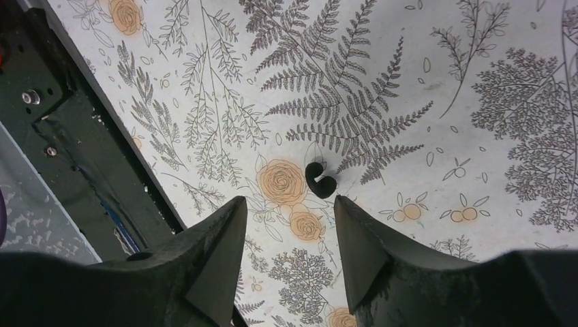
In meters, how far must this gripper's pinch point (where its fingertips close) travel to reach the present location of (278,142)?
0.082

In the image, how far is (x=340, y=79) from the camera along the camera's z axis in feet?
0.633

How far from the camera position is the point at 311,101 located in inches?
8.02

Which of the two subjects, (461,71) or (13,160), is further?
(13,160)

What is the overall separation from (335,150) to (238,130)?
76 mm

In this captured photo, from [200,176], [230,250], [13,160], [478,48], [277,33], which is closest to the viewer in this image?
[230,250]

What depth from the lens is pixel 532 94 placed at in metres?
0.166

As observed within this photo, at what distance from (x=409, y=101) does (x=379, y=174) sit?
53 millimetres

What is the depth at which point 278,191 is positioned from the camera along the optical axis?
237 mm

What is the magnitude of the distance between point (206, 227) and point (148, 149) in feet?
0.630

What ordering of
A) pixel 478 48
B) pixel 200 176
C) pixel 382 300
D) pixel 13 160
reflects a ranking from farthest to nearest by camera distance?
pixel 13 160 > pixel 200 176 > pixel 478 48 > pixel 382 300

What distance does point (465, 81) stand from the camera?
173 mm

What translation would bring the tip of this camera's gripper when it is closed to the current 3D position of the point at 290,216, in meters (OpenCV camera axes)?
(0.000, 0.022, 0.093)

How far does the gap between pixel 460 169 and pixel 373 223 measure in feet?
0.399

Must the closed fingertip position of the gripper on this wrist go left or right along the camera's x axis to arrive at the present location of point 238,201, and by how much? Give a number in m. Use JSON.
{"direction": "left", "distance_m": 0.023}

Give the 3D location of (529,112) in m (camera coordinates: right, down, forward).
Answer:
(0.138, -0.031, 0.169)

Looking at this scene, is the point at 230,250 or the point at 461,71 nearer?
the point at 230,250

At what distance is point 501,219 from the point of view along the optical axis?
0.195 m

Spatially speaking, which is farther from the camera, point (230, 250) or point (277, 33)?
point (277, 33)

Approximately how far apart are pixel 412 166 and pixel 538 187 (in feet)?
0.248

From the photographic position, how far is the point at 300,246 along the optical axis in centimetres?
25.1

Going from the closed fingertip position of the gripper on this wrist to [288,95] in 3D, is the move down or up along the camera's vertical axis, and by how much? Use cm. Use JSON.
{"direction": "up", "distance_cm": 6.9}

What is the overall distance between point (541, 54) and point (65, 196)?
418 millimetres

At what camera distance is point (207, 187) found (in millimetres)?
257

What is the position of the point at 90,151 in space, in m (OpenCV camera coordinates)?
(-0.193, -0.015, 0.280)

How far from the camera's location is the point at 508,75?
166 mm

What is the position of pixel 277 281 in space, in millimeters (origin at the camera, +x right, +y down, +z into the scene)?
(-14, 106, 272)
